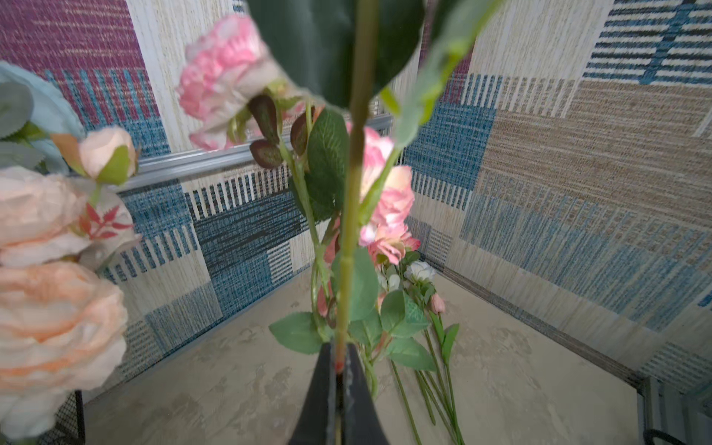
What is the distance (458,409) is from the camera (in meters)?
0.46

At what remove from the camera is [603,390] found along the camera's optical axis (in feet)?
1.62

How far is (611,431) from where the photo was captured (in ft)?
1.45

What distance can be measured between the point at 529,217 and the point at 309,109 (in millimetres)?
637

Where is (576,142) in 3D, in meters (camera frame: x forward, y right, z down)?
(0.477, 0.451, -0.130)

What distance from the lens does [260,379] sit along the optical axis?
49.4 cm

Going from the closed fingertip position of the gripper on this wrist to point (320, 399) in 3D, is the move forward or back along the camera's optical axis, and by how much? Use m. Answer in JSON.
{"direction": "back", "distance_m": 0.026}

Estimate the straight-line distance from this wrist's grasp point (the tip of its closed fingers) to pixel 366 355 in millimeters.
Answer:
122

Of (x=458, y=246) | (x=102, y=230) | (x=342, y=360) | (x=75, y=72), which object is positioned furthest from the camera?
(x=458, y=246)

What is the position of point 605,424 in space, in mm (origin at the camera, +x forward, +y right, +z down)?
(448, 473, 351)

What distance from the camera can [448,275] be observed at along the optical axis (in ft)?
2.53

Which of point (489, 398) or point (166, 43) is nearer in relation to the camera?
point (166, 43)

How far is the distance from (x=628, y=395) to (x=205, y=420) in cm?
80.1

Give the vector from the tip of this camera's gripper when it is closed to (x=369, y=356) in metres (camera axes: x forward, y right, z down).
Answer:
(0.108, 0.023, 0.057)

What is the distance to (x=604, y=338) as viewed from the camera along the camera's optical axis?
0.56 metres

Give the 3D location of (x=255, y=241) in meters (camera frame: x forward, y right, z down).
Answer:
(0.617, -0.215, 0.061)

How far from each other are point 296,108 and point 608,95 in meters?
0.58

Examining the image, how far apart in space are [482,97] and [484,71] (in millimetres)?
50

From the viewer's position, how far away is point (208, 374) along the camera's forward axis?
0.50 m

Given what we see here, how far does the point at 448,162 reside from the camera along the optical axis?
67.4 centimetres

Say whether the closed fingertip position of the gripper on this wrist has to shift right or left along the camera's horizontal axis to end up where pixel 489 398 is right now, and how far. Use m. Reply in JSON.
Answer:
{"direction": "right", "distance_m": 0.284}

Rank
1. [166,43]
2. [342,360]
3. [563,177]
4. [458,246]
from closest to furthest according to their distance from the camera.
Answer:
[342,360], [166,43], [563,177], [458,246]

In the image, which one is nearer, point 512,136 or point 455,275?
point 512,136

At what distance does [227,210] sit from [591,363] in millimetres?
853

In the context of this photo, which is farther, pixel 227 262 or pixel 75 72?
pixel 227 262

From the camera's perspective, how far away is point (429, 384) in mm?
492

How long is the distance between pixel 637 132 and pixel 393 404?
24.08 inches
